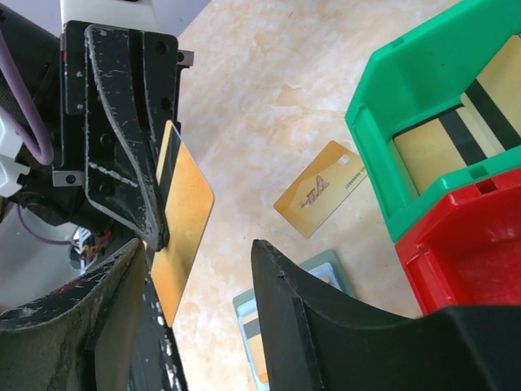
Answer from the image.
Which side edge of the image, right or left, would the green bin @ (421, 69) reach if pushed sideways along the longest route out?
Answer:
left
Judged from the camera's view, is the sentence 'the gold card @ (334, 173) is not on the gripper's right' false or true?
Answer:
false
